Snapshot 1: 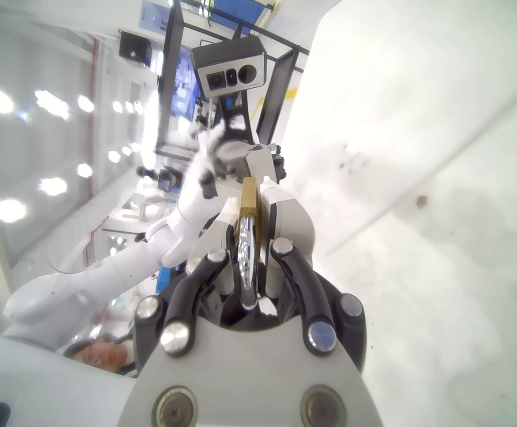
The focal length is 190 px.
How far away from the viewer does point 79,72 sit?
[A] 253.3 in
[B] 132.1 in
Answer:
B
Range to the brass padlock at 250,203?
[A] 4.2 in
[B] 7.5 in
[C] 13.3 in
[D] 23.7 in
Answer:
A
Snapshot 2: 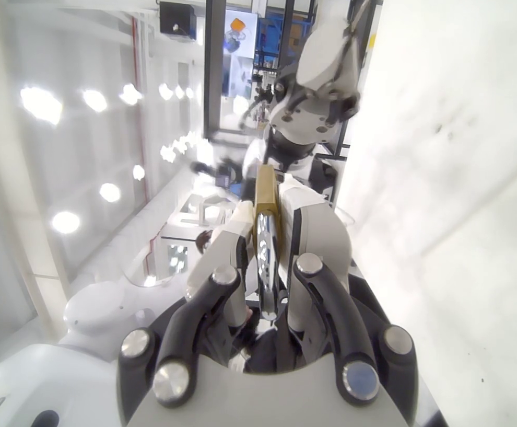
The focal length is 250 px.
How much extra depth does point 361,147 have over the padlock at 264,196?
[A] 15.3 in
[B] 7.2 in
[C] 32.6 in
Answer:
A
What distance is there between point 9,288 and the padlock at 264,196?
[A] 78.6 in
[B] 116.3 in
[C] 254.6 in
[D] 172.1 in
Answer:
D
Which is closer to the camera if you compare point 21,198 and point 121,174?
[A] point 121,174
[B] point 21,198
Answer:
B
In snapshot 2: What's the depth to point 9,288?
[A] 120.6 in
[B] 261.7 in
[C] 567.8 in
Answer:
A
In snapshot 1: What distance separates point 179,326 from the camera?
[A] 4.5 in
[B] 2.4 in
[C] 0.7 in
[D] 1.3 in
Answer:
B
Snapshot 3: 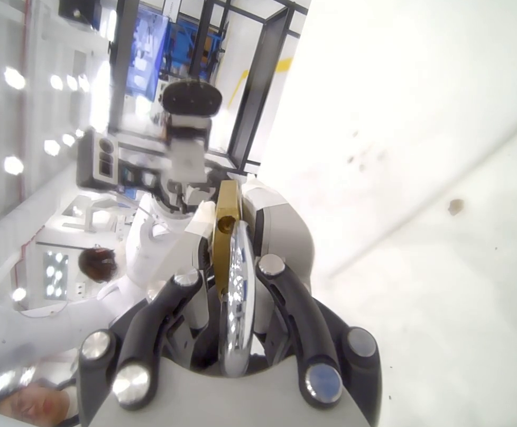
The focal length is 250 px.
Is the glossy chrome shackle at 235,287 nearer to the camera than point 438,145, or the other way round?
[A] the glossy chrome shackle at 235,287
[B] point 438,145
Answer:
A
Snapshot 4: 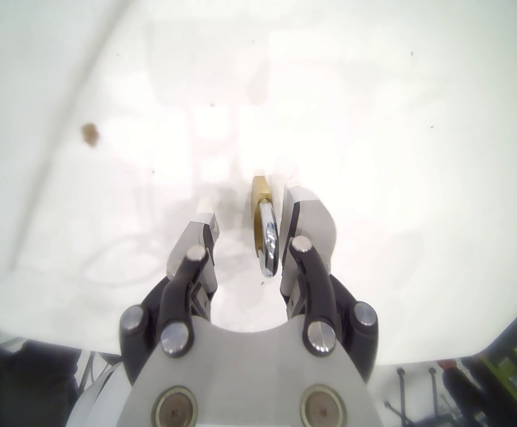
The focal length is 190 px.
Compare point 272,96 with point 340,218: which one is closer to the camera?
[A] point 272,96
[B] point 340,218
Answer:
A
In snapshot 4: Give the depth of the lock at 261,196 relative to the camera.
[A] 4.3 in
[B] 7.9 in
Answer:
A
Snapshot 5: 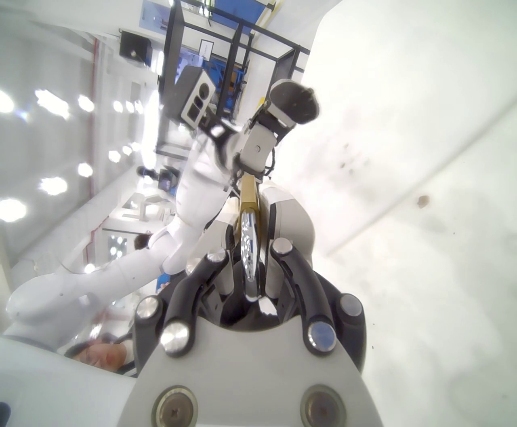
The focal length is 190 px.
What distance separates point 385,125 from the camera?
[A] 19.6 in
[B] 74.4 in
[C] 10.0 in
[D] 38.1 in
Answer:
C
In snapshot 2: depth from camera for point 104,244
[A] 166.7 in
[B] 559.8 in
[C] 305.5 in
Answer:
A
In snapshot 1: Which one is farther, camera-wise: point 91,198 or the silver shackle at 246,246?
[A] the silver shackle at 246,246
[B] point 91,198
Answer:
B
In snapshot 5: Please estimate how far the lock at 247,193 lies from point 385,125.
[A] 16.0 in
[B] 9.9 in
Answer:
B
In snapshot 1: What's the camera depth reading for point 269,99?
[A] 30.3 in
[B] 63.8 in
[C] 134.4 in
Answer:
B
